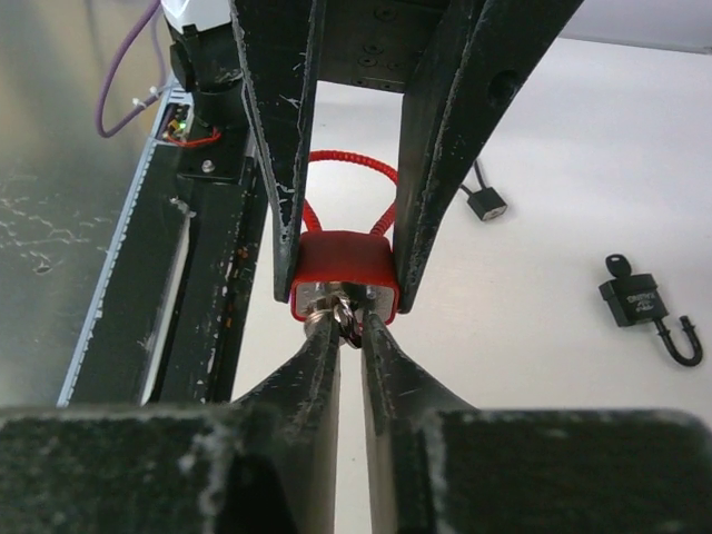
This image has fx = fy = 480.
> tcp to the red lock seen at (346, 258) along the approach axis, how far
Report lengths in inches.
0.7
